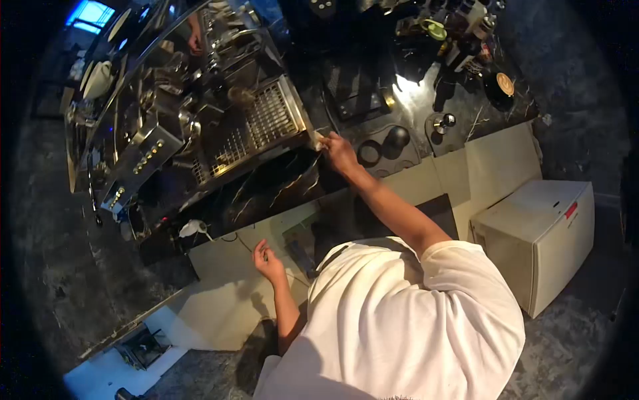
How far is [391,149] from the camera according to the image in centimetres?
57.1

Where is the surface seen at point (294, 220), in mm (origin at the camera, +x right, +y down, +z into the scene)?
(-244, 136, 1616)

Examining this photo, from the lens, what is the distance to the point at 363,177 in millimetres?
488

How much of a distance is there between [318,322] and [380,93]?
62.8cm

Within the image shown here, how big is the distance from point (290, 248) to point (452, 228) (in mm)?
1358

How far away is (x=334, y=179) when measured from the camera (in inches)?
24.01

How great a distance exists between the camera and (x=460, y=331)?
0.149 metres

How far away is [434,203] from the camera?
58.80 inches

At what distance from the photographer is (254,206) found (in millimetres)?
664

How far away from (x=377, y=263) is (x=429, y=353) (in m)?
0.242

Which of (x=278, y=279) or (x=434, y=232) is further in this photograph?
(x=278, y=279)

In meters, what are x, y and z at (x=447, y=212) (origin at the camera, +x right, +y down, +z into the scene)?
(0.983, 0.074, 1.432)

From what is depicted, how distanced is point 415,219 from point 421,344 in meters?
0.275

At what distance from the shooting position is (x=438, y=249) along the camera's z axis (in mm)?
309

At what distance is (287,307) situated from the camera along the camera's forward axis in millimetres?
488

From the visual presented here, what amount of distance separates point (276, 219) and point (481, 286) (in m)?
1.576

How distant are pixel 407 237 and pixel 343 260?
0.533 ft

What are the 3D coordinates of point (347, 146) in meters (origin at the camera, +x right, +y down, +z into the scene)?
(0.060, -0.151, 0.532)

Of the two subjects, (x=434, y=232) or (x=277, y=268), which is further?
(x=277, y=268)

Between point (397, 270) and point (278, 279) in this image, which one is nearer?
point (397, 270)

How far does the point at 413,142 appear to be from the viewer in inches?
22.43
